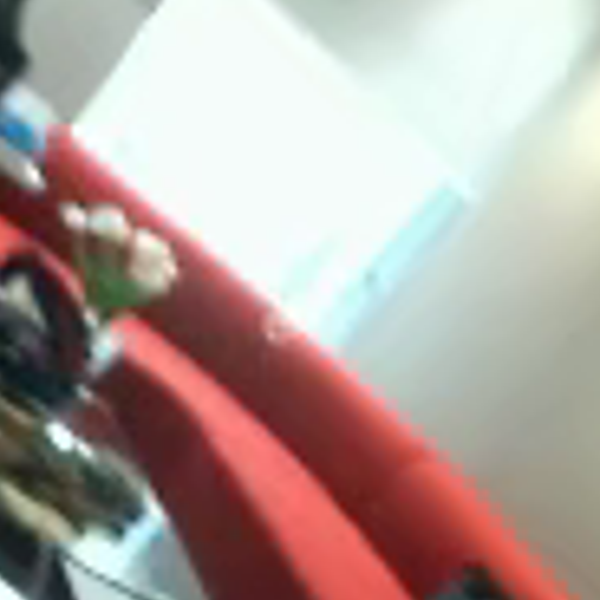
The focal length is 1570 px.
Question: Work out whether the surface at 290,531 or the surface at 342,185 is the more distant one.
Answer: Looks like the surface at 342,185.

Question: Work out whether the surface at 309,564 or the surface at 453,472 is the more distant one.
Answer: Looks like the surface at 453,472.

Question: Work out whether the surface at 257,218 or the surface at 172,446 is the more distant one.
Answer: Looks like the surface at 257,218.

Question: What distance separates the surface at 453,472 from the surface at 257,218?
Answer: Roughly 0.83 meters in a straight line.

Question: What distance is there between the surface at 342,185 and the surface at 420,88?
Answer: It's about 0.30 meters.

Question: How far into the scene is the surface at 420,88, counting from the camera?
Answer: Its depth is about 3.94 meters.

